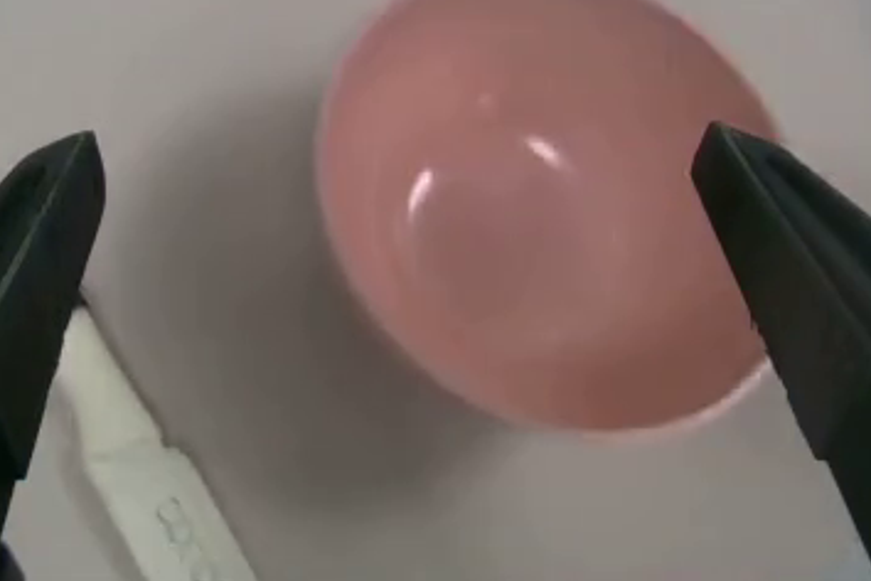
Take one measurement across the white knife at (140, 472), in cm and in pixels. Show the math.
Actual size ≈ 2.5 cm
Edges: (101, 495), (179, 451)
Apparent size = √((179 - 101)² + (495 - 451)²) = 90 px
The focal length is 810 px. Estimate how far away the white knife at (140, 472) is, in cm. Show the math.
Depth = focal length × actual size / apparent size = 810 × 2.5 / 90 = 22.5 cm
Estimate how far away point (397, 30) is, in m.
0.24
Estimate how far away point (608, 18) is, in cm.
26.4
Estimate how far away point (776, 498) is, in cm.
26.9
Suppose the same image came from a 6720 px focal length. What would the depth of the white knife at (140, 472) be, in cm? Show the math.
Depth = focal length × actual size / apparent size = 6720 × 2.5 / 90 = 186.7 cm
